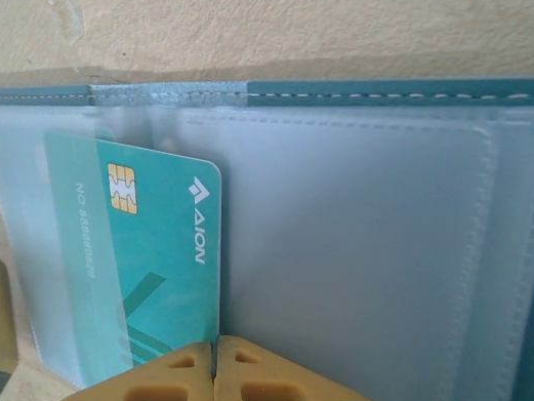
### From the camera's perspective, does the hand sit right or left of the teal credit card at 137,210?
right

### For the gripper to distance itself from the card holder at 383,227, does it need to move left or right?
left

